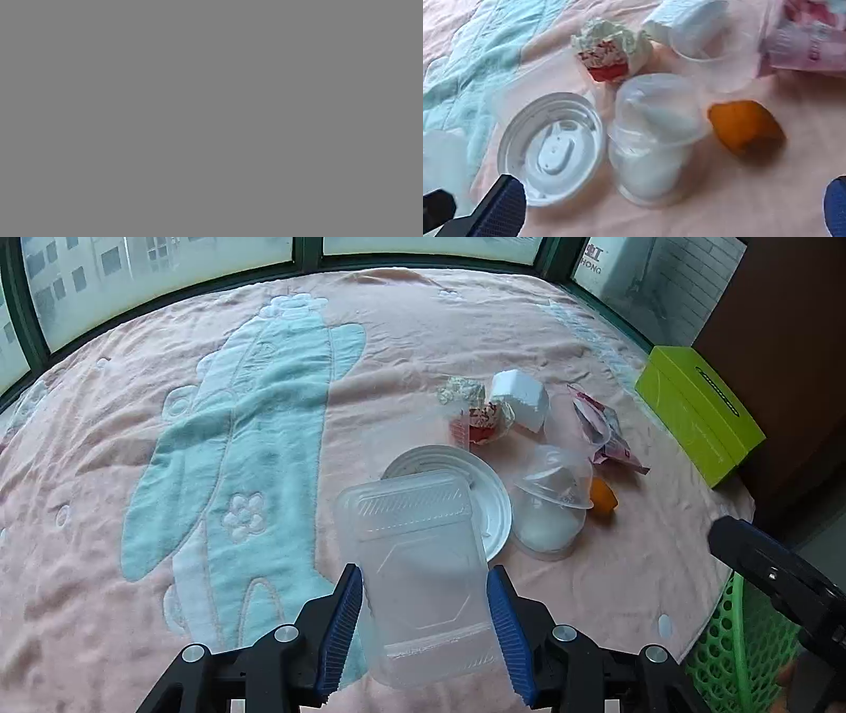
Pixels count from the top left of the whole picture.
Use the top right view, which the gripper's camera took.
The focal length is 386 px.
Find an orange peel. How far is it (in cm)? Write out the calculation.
Location: (744, 125)
Edge pixels: (720, 103), (773, 156)
Span in the image = √((773 - 720)² + (156 - 103)²) = 75 px
True span ≈ 4.9 cm
Depth = focal length · true span / span in the image = 386 · 4.9 / 75 = 25.2 cm
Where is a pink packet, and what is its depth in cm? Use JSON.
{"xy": [810, 32], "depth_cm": 26.8}
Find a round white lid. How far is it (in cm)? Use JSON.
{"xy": [554, 147], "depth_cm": 28.6}
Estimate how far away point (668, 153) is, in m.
0.23
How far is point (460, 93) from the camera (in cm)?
39.0
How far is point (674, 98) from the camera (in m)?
0.24
